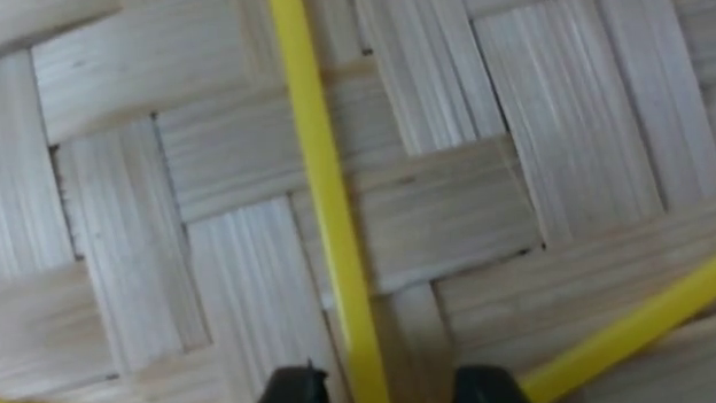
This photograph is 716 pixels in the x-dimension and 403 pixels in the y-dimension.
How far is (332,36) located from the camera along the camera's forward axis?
0.145 m

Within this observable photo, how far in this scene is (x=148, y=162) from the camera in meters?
0.144

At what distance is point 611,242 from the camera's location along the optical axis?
0.471 feet

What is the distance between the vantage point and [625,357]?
0.144 meters

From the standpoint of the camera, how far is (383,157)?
0.469 ft

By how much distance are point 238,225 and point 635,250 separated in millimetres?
55

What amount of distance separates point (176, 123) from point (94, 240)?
0.065 feet

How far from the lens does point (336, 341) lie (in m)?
0.143

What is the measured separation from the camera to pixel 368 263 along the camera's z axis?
143 mm

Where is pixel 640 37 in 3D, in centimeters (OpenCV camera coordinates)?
(4.0, -2.3, 14.7)

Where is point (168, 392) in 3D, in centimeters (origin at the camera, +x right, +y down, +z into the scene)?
(-2.6, 2.6, 14.4)

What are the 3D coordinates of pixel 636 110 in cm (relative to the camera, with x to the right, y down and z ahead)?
(3.9, -1.3, 14.5)

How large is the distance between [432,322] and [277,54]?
0.043 metres

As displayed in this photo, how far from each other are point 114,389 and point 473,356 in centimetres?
5.0

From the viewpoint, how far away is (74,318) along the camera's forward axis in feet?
0.474

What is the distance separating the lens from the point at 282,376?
0.113 meters

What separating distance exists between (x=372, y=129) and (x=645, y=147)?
1.50 inches

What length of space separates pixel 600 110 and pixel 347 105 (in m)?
0.035
